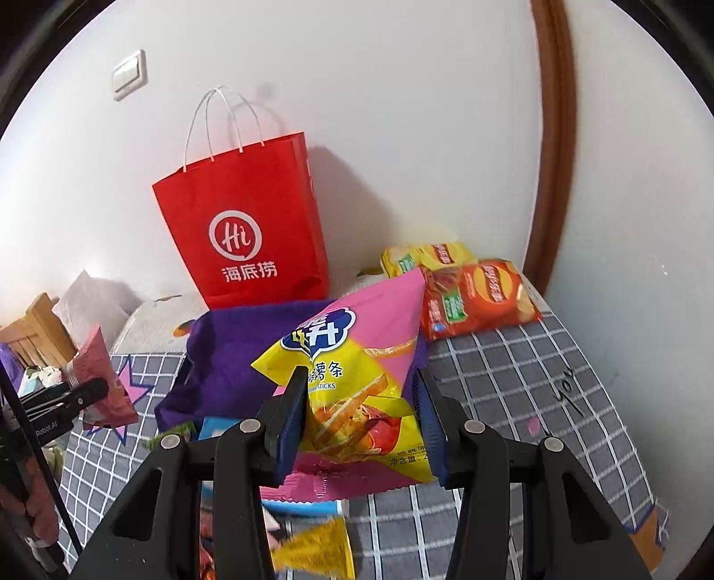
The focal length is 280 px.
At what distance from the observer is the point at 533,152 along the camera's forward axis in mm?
416

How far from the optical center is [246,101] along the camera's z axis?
328 millimetres

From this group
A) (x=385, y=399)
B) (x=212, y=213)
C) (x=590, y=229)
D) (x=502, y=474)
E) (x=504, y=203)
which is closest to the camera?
(x=502, y=474)

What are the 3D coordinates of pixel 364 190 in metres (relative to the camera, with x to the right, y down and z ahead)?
(0.004, -0.201, 0.459)

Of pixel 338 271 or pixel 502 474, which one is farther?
pixel 338 271

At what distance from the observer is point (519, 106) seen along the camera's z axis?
356 millimetres

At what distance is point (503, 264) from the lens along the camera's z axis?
390 mm

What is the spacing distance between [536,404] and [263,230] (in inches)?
16.86

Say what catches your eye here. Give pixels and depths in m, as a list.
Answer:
- purple cloth bag [232, 348]: 0.396 m
- yellow chip bag [428, 256]: 0.447 m
- orange chip bag [477, 299]: 0.367 m
- grey checked cloth [535, 379]: 0.304 m

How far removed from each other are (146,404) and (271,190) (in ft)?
1.253

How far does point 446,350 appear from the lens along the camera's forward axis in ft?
1.181

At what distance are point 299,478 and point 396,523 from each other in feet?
0.578

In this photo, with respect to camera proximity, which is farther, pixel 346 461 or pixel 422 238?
pixel 422 238

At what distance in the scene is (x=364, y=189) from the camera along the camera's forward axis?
0.456 metres

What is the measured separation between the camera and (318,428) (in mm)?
90

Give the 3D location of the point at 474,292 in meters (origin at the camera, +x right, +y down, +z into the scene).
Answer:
(0.159, -0.017, 0.370)

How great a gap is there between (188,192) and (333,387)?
0.365 meters

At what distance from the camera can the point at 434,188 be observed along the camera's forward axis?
1.525 ft
